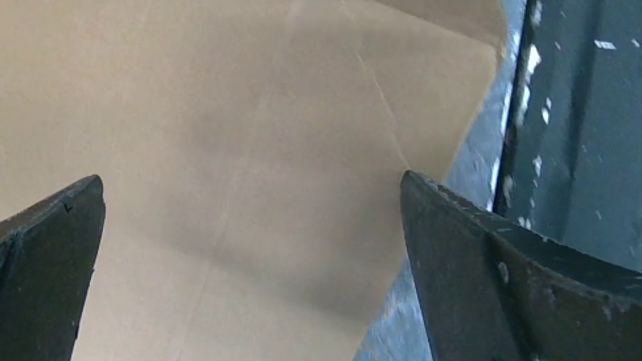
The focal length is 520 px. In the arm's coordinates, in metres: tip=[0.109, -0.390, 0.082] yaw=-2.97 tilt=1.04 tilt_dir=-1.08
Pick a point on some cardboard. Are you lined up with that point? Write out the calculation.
Cardboard: at (87, 1)
Where the gripper would land if lowered vertically: (329, 184)
Gap right in the image: about -0.122 m
Gap up in the image: about 0.091 m
Image right, in the arm's axes = (cos(yaw), sin(yaw)) = (cos(-2.97), sin(-2.97)) = (-0.985, -0.171)
Image up, in the arm's axes = (-sin(yaw), cos(yaw)) = (0.171, -0.985)
Move = gap right * image right + gap up * image up = -0.122 * (-0.985, -0.171) + 0.091 * (0.171, -0.985) = (0.136, -0.069) m
Target = tip + move = (0.109, -0.390) + (0.136, -0.069) = (0.245, -0.459) m
Length of the move = sqrt(0.136^2 + (-0.069)^2) = 0.153 m
Lined up (within 0.02 m)? 0.153 >= 0.02, so no
